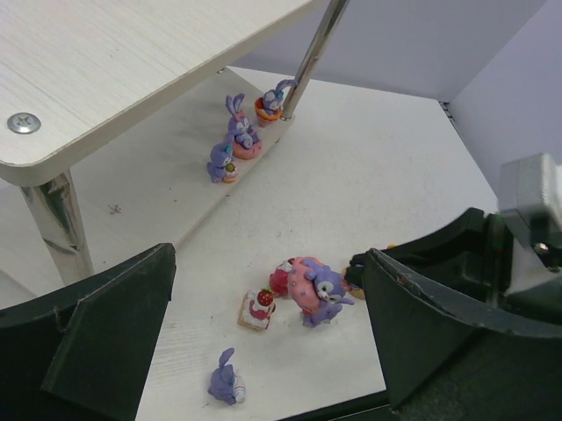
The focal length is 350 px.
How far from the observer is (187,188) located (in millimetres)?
496

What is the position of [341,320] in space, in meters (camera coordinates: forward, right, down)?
(0.543, 0.098, 0.167)

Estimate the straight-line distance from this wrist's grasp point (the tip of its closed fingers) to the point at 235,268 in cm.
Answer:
38.9

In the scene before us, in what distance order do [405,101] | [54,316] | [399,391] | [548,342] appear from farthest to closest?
1. [405,101]
2. [399,391]
3. [54,316]
4. [548,342]

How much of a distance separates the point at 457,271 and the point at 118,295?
20.4 cm

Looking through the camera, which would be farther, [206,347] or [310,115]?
[310,115]

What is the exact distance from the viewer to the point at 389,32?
0.818 m

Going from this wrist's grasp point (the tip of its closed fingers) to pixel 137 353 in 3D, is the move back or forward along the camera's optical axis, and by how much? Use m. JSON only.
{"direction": "back", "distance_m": 0.037}

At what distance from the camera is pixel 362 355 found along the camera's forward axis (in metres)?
0.524

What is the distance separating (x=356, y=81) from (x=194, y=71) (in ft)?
2.663

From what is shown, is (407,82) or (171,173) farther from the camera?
(407,82)

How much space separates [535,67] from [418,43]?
297 millimetres

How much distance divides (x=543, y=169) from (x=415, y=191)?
2.030 feet

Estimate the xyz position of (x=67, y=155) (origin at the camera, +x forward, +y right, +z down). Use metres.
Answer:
(0.156, -0.097, -0.027)

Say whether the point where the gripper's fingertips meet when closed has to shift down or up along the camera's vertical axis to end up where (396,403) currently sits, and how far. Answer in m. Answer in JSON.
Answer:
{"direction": "down", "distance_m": 0.041}

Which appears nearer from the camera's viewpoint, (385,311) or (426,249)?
(385,311)

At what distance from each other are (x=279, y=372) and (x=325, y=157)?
435 millimetres

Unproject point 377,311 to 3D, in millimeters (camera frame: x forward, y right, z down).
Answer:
(127, 36, 36)

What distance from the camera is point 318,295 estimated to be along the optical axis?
34.2 centimetres

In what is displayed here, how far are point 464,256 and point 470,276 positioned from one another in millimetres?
16

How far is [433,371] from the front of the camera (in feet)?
0.264

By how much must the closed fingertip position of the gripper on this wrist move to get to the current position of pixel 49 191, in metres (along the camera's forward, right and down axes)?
(0.028, -0.114, -0.029)

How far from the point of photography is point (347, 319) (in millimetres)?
548

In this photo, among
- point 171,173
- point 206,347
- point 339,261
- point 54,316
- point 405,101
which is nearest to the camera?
point 54,316

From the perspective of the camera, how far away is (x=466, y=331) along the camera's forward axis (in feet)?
0.217

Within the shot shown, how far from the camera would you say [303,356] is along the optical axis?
493 millimetres

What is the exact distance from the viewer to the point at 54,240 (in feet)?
0.747
